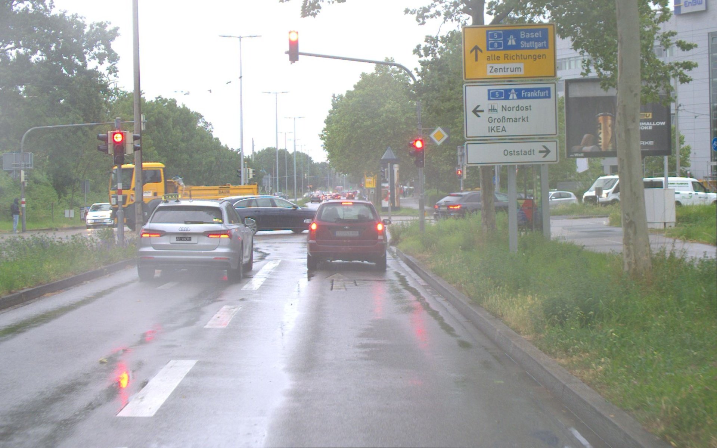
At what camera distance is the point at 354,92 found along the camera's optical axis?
1059 inches

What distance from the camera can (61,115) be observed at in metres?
78.6

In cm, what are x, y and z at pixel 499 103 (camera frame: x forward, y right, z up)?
(2679, 301, 241)

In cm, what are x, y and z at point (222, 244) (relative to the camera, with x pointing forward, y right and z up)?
(2238, -235, -44)

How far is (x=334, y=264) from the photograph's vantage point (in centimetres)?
2709

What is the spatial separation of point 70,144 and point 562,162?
5719 cm

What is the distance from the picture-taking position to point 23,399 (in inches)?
374

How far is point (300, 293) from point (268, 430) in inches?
737

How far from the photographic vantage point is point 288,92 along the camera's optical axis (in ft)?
87.9

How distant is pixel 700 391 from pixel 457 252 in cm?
1900

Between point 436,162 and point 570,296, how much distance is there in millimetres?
14142

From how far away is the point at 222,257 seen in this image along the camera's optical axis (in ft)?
72.6

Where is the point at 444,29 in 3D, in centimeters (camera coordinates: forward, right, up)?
(2676, 185, 395)

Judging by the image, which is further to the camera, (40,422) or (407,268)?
(407,268)

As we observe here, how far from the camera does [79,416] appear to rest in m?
8.78

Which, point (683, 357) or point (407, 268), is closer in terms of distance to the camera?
point (683, 357)

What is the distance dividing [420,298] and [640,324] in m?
14.9

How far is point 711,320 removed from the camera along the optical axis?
13008mm

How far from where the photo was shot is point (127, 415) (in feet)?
28.5

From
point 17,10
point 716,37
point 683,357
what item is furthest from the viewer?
point 17,10

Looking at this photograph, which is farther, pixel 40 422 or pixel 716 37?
pixel 716 37

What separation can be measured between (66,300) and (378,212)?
32.0ft

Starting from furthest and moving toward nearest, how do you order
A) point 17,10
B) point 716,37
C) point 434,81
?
point 17,10 > point 434,81 > point 716,37
